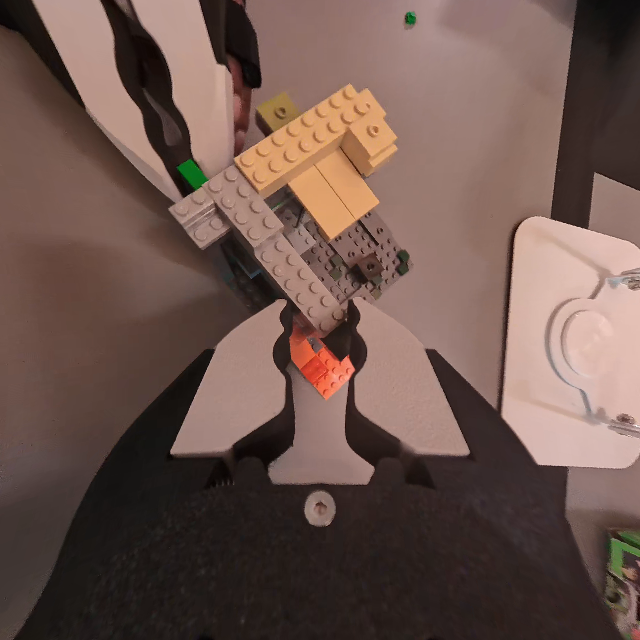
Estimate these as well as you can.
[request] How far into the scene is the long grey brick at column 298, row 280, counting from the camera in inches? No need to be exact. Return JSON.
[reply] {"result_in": 5}
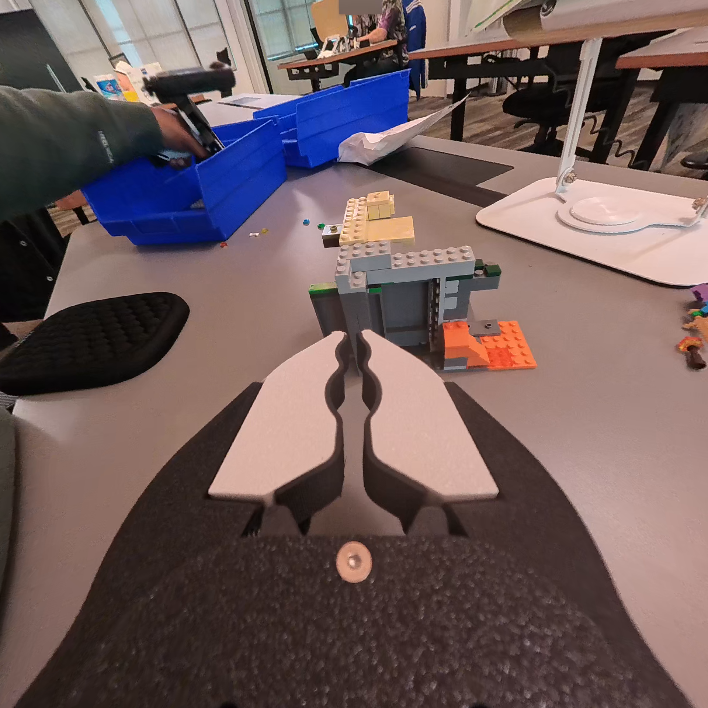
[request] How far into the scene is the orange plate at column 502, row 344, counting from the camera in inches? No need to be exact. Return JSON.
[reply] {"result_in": 9}
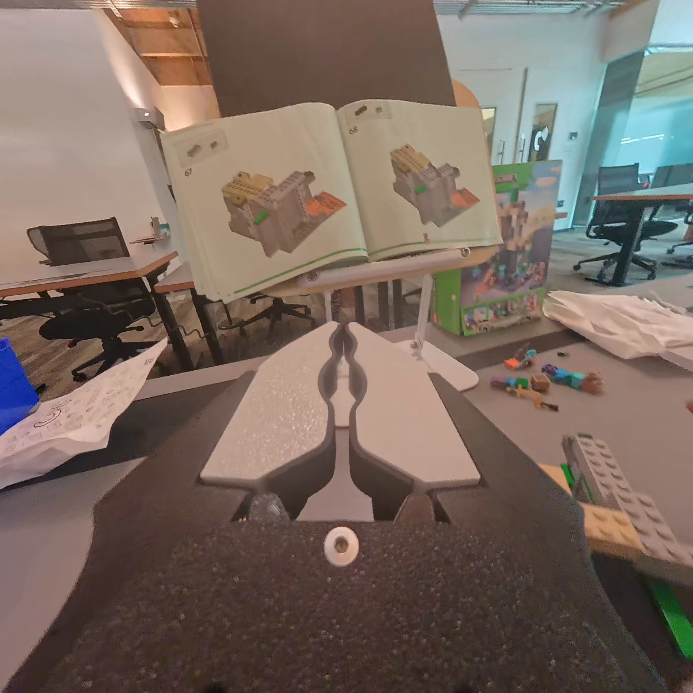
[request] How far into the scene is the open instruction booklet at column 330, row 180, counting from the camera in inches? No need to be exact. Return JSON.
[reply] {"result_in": 12}
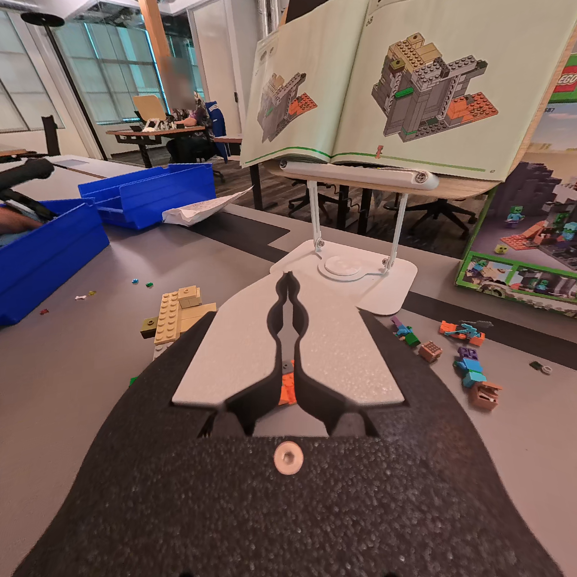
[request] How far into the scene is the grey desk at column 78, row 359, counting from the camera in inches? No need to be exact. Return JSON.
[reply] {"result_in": 12}
